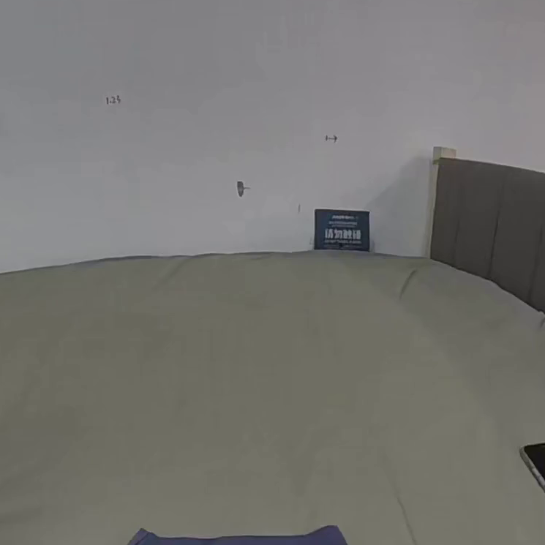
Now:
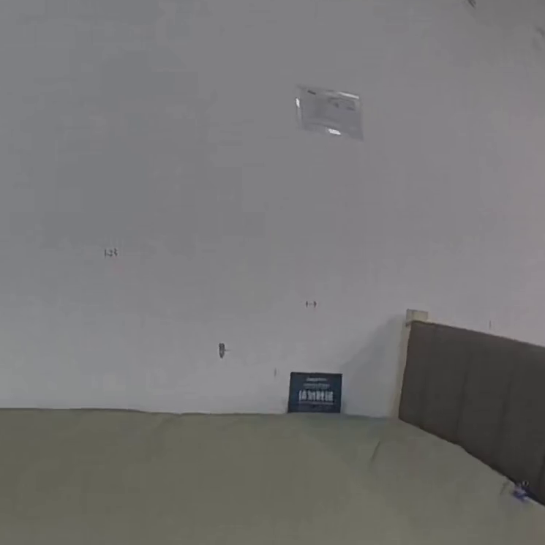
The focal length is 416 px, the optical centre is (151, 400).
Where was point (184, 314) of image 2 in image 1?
[197, 154]
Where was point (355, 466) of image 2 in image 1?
[385, 295]
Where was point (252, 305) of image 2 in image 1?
[268, 141]
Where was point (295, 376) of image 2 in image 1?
[320, 213]
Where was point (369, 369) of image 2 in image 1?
[398, 207]
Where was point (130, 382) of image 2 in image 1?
[147, 229]
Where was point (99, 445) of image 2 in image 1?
[117, 286]
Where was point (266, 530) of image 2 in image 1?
[293, 349]
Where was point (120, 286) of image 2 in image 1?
[126, 132]
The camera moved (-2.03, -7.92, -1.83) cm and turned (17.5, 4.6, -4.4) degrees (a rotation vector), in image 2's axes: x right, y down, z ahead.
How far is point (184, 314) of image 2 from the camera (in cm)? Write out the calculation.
Match in image 1: (197, 154)
Lens distortion: too large to triangulate
Estimated depth ~ 121.0 cm
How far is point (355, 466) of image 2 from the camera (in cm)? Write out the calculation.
Match in image 1: (385, 295)
Lens distortion: too large to triangulate
Estimated depth ~ 80.0 cm
